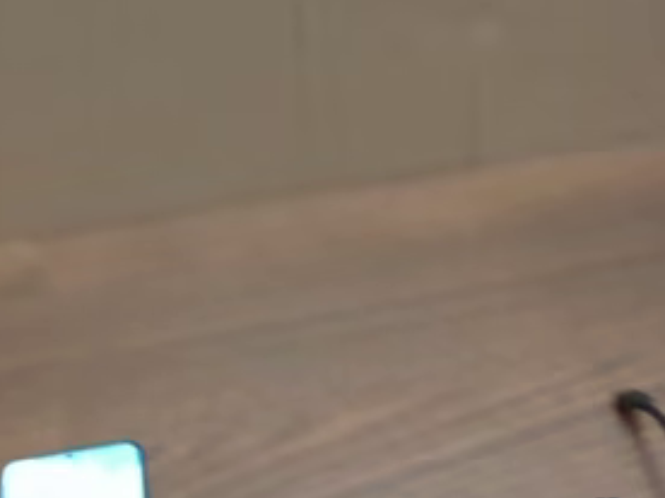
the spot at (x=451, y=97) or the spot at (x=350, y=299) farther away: spot at (x=451, y=97)
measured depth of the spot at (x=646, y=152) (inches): 28
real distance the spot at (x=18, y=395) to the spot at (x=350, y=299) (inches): 9
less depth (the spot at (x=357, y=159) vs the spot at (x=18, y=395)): spot at (x=18, y=395)
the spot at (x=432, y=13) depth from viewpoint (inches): 24
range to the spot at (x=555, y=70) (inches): 27
